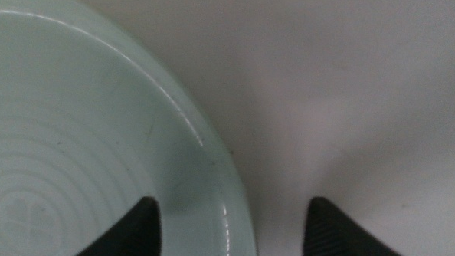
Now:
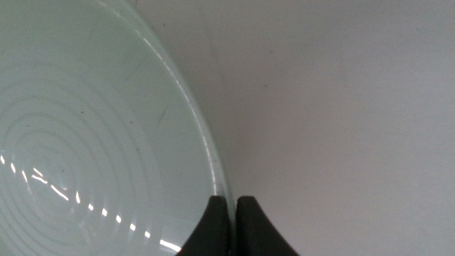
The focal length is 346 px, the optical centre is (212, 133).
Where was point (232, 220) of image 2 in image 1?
on the gripper
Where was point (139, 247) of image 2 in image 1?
out of view
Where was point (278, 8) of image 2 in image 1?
out of view
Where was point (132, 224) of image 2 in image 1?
out of view
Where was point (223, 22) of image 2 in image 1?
out of view
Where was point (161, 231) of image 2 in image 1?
out of view
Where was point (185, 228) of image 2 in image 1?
out of view
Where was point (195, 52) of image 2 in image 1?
out of view
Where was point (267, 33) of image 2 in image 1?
out of view
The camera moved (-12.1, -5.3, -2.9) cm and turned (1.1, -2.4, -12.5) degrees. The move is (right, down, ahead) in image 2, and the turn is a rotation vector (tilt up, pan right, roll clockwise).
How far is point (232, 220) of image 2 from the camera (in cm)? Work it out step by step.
Same point in image 1: it moves with the camera, so can't triangulate
Depth by eye ≈ 12.0 cm
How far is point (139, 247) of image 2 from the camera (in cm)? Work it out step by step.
Same point in image 1: out of view, so can't triangulate
Depth by eye ≈ 15.2 cm
